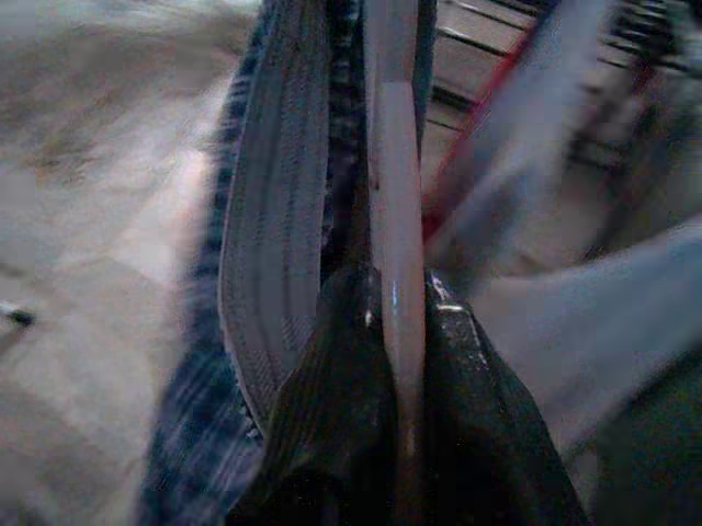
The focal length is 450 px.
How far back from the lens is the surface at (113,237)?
91.7 centimetres
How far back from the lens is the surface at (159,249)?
91.7 centimetres
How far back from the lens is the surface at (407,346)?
6.6 centimetres
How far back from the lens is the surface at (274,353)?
10.1 centimetres
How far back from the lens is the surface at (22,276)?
83.6 centimetres
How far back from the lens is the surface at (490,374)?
6.0 centimetres
